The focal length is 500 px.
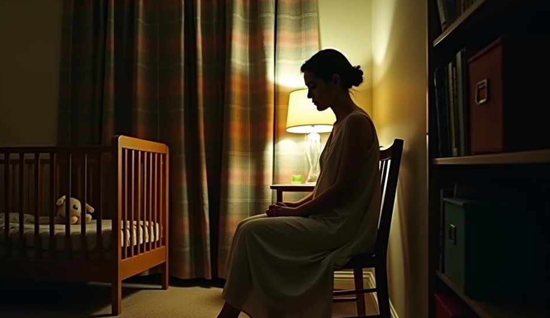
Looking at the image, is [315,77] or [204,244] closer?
[315,77]

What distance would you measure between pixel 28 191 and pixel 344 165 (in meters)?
1.80

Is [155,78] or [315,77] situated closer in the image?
[315,77]

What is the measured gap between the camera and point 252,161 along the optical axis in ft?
10.1

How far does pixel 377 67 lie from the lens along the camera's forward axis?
2855mm

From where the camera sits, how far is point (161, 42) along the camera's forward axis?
318 centimetres

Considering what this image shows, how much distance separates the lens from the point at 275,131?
3075mm

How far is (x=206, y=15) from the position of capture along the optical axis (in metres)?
3.16

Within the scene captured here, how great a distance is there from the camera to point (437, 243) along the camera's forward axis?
1.29 m

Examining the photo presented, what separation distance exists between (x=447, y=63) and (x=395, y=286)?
3.98 feet

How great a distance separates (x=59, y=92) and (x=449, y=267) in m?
2.84

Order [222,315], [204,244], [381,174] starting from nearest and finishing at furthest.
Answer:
1. [222,315]
2. [381,174]
3. [204,244]

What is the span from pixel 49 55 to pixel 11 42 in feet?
0.99

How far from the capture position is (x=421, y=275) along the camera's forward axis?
64.2 inches

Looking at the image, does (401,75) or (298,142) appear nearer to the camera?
(401,75)

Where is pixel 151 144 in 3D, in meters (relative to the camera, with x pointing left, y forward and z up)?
(0.69, 2.77, 0.08)

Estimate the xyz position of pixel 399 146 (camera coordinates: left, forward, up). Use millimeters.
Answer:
(-447, 1805, 44)

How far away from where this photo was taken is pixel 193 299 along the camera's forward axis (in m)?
2.72

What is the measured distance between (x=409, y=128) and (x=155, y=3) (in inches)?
80.3

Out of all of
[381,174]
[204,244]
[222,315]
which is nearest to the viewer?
[222,315]

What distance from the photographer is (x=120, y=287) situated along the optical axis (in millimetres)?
2393

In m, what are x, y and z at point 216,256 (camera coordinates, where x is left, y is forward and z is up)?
(0.36, 3.11, -0.61)

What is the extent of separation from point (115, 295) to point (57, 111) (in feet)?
4.88
